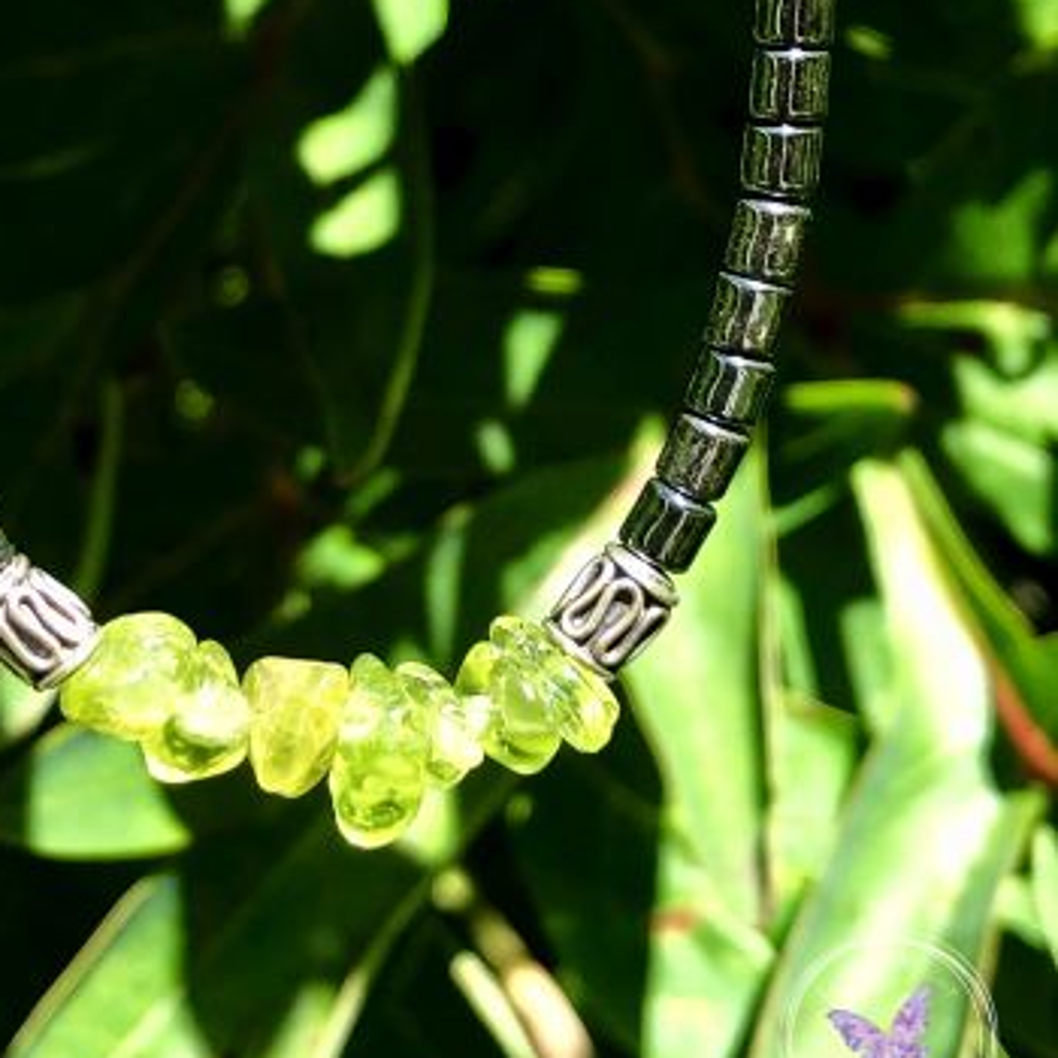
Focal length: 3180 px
Planning a pinch grasp on the yellow-green gemstone located at (379, 757): how wide is it? Measure in mm.
=> 5
The yellow-green gemstone located at (379, 757) — how long is it? Measure in mm.
=> 11
how far the silver spacer bead located at (31, 624) from the yellow-green gemstone located at (379, 757)
Measure in mm.
=> 22
